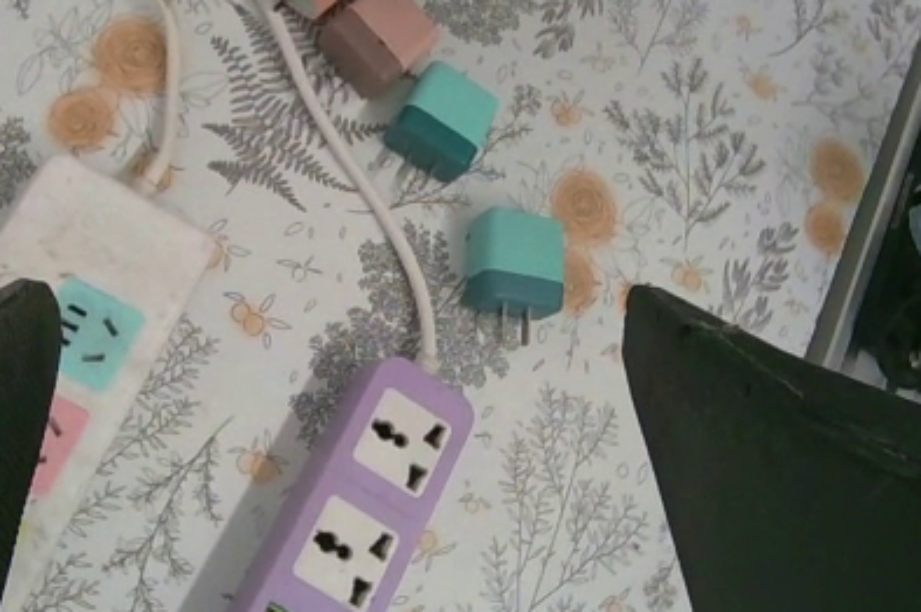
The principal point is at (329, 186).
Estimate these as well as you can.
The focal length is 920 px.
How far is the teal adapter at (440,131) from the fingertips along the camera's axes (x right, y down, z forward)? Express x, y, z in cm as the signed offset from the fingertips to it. (5.1, -4.4, 28.3)
